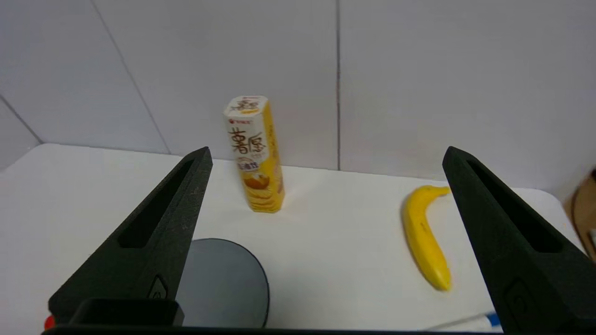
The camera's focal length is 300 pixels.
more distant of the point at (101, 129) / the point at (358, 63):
The point at (101, 129)
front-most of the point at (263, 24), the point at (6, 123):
The point at (263, 24)
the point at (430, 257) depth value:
0.436 m
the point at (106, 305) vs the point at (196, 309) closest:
The point at (106, 305)
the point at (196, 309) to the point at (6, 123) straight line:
0.676 m
